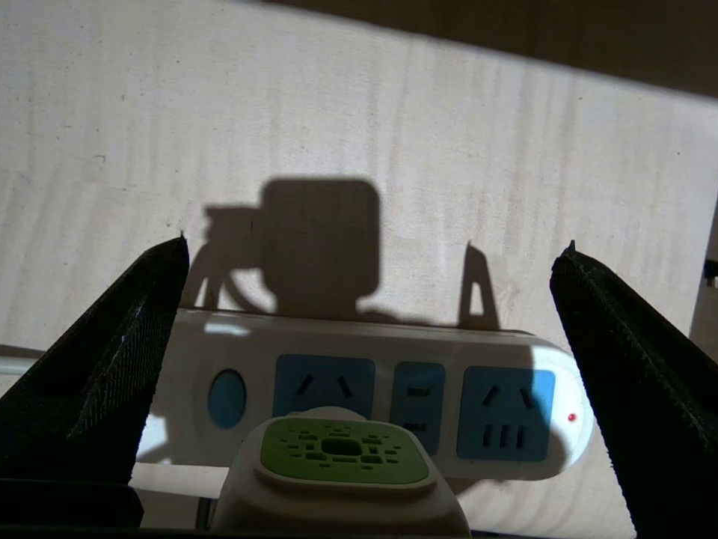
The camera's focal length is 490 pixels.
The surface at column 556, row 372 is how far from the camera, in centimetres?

17.8 cm or so.

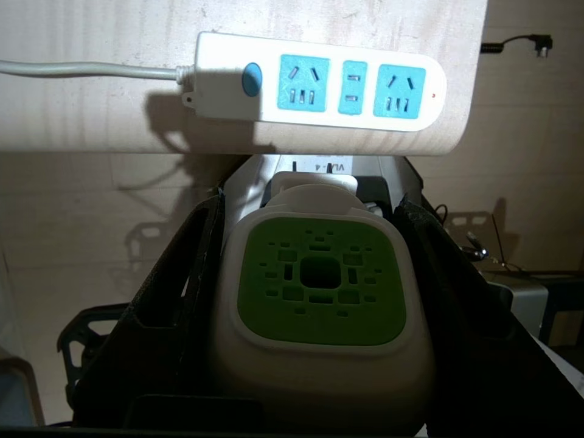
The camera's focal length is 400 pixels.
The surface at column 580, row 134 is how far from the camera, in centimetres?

121.7 cm or so.

